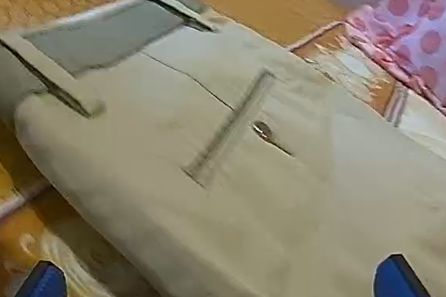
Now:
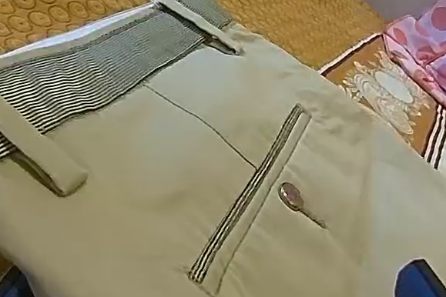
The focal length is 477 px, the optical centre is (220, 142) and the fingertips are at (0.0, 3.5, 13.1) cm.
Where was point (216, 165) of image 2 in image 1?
[201, 105]
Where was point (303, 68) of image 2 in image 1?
[268, 43]
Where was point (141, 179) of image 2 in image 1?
[144, 111]
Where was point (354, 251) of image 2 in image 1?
[319, 173]
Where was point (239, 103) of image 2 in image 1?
[216, 65]
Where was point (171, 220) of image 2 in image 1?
[169, 137]
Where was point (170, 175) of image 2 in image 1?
[166, 110]
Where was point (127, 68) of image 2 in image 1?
[126, 38]
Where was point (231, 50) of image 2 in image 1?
[207, 28]
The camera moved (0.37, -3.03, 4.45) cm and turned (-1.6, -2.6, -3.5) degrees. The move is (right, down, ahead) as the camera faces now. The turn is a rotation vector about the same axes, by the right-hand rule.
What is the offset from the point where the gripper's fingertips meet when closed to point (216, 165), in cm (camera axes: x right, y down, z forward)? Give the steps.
Match in image 1: (201, 105)
Lens distortion: small
Without the rotation = (201, 105) rotated by (1.6, 2.6, 3.5) degrees = (225, 91)
Parallax in y = 91 - 165 = -74 px
Pixels from centre = 91 - 142 = -51 px
Depth = (focal length × move down - pixels from centre × move ahead) / parallax = (477 × (-3.03) - (-51) × 4.45) / (-74) = (-1445.31 - (-226.95)) / (-74) = -1218.36 / (-74) = 16.5 cm
Right of the camera = (x - centre x) × depth / focal length = (216 - 220) × 16.5 / 477 = -0.1 cm
Down from the camera = (y - centre y) × depth / focal length = (165 - 142) × 16.5 / 477 = 0.8 cm
From the fingertips = (right, down, depth) - fingertips = (-0.1, 0.8, 16.5) - (0.0, 3.5, 13.1) = (-0.1, -2.7, 3.4) cm
Would the fingertips close on that exact spot? no
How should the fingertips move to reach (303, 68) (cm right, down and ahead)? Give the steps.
Match in image 1: (268, 43)
Lens distortion: small
Without the rotation = (268, 43) rotated by (1.6, 2.6, 3.5) degrees = (297, 32)
Parallax in y = 32 - 68 = -36 px
Pixels from centre = 32 - 142 = -110 px
Depth = (focal length × move down - pixels from centre × move ahead) / parallax = (477 × (-3.03) - (-110) × 4.45) / (-36) = (-1445.31 - (-489.5)) / (-36) = -955.81 / (-36) = 26.6 cm
Right of the camera = (x - centre x) × depth / focal length = (303 - 220) × 26.6 / 477 = 4.6 cm
Down from the camera = (y - centre y) × depth / focal length = (68 - 142) × 26.6 / 477 = -4.1 cm
From the fingertips = (right, down, depth) - fingertips = (4.6, -4.1, 26.6) - (0.0, 3.5, 13.1) = (4.6, -7.6, 13.5) cm
Would the fingertips close on that exact spot? no
